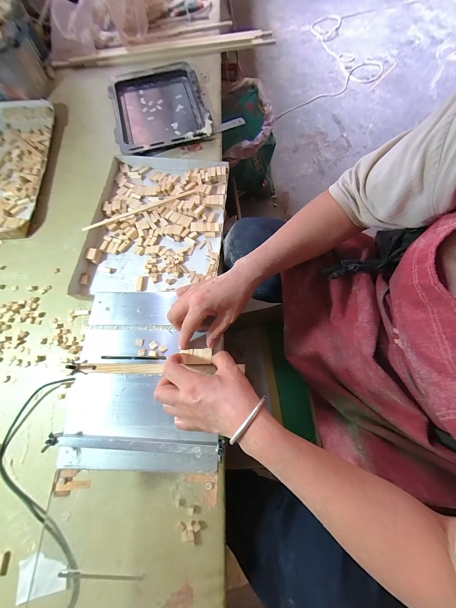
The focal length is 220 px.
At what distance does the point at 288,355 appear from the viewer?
450mm

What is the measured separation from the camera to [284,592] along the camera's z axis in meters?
0.30

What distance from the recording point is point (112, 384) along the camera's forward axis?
0.34 metres

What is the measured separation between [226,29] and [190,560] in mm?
1498

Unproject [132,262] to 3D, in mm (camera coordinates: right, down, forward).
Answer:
(-225, -98, 516)

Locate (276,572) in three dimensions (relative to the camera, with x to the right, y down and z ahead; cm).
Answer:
(7.0, 38.3, 31.4)

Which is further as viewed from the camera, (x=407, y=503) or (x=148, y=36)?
(x=148, y=36)

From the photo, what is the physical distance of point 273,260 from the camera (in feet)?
1.06

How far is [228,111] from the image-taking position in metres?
0.96

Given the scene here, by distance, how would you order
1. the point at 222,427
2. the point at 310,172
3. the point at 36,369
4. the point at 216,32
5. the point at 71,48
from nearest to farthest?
the point at 222,427 → the point at 36,369 → the point at 71,48 → the point at 216,32 → the point at 310,172

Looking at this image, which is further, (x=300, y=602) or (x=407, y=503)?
(x=300, y=602)

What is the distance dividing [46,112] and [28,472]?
926 mm

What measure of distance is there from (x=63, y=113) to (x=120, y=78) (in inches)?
8.30

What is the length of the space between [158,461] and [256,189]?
1.45 meters

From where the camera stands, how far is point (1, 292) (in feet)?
1.63

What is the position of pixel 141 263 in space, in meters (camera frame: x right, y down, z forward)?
(-0.201, -0.096, 0.512)

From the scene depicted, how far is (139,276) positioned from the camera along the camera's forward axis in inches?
19.57

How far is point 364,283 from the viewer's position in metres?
0.37

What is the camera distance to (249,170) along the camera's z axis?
121.0cm

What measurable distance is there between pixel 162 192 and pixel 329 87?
227.7 centimetres

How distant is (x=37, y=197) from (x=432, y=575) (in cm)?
92.7

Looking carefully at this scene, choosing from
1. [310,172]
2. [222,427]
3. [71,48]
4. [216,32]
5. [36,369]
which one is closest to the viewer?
[222,427]
